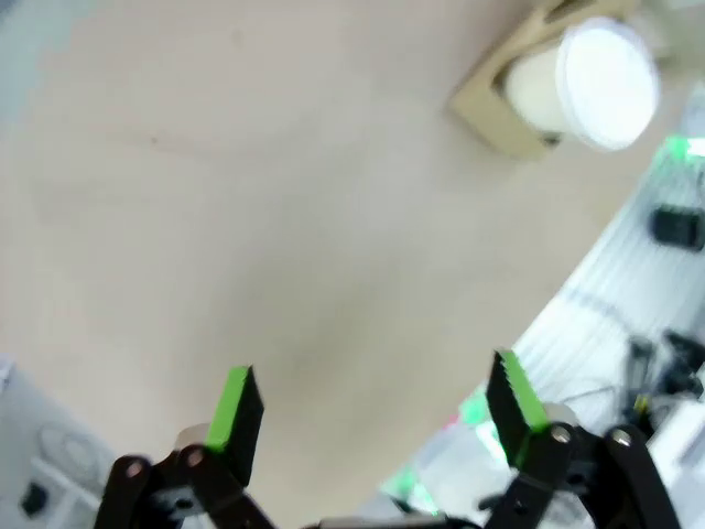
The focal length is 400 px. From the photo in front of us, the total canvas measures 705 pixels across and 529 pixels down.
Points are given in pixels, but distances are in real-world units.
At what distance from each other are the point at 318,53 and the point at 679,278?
0.800 meters

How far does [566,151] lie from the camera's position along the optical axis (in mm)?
396

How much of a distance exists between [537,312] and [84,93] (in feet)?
1.832

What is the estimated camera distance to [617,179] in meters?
0.412

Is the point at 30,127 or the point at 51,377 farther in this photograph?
the point at 51,377

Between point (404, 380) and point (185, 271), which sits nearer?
point (185, 271)

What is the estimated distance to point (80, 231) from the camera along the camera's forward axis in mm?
349

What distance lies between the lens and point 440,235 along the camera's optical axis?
397mm

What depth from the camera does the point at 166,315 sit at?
1.239 ft

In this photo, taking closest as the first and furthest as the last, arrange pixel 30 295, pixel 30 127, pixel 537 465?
1. pixel 537 465
2. pixel 30 127
3. pixel 30 295

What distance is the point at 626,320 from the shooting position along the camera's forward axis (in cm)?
62.6

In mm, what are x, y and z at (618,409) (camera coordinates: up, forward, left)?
(-289, 666, -554)

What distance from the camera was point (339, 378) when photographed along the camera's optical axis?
16.29 inches

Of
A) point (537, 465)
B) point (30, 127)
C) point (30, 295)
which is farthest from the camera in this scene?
point (30, 295)

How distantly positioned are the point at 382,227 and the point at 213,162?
0.579 feet

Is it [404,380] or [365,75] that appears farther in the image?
[404,380]

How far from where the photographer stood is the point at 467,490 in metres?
0.481

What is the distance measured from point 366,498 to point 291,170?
1.318 feet

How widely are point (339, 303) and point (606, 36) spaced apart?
1.092 feet

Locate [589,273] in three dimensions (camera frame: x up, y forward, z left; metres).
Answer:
(-0.006, 0.593, -0.402)

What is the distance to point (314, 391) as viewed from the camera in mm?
413

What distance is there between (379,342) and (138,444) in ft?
1.037

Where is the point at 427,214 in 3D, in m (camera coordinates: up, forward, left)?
(0.056, 0.391, -0.075)
